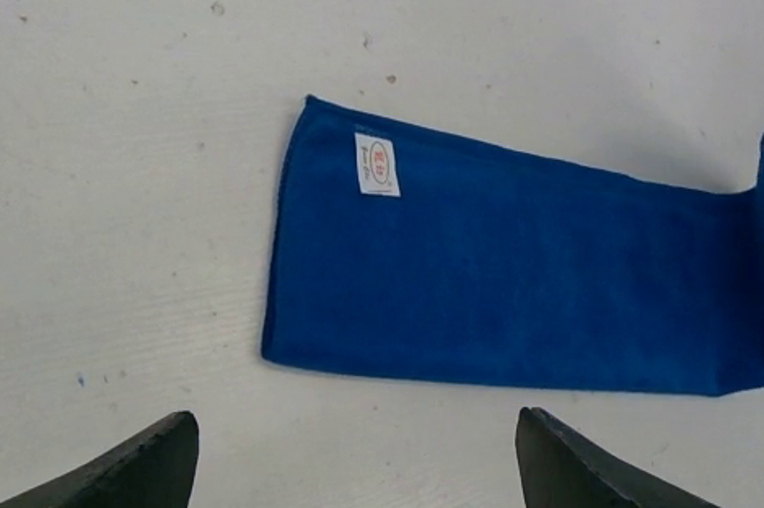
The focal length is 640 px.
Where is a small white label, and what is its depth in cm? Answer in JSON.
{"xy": [377, 165], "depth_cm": 37.1}
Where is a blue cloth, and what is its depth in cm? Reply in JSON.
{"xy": [515, 267], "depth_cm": 39.9}
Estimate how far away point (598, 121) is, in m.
0.46
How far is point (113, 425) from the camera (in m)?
0.30
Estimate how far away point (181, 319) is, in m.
0.32
